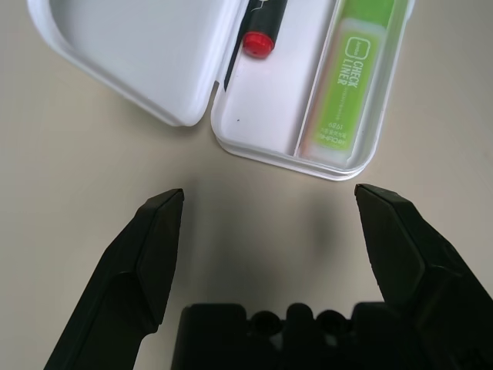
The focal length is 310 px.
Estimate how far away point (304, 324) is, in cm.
6.3
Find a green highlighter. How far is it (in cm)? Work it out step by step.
Position in the image: (336, 115)
Edges: (323, 70), (371, 86)
Size in pixels = √((371 - 323)² + (86 - 70)²) = 51 px
Real size ≈ 2.6 cm
Distance from the camera = focal length × real size / size in pixels = 310 × 2.6 / 51 = 15.8 cm
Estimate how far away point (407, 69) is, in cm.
17.0
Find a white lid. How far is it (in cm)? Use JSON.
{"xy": [156, 50], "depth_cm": 12.8}
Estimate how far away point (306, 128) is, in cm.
15.6
